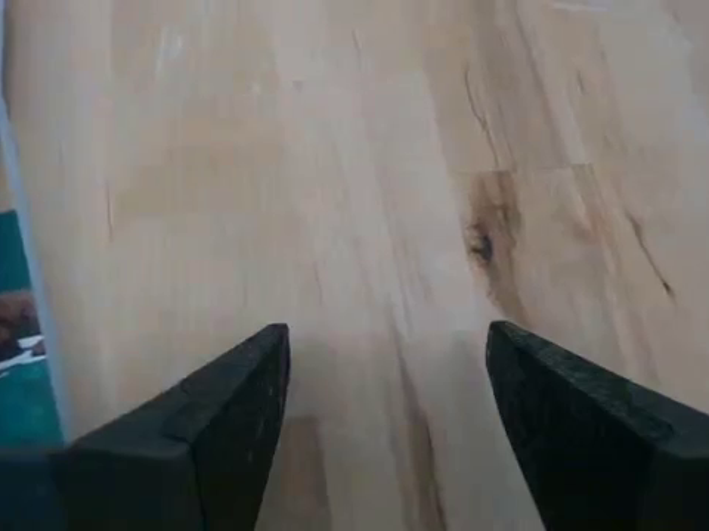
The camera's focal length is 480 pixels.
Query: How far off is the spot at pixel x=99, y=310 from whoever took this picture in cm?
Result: Estimated at 10.6 cm.
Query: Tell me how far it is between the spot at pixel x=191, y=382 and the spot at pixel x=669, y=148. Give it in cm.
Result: Close to 14.3 cm.
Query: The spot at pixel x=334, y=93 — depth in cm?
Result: That's 13.2 cm.
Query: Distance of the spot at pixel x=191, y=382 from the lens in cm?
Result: Maybe 7.5 cm.
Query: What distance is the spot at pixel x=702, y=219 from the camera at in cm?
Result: It's 13.1 cm away.
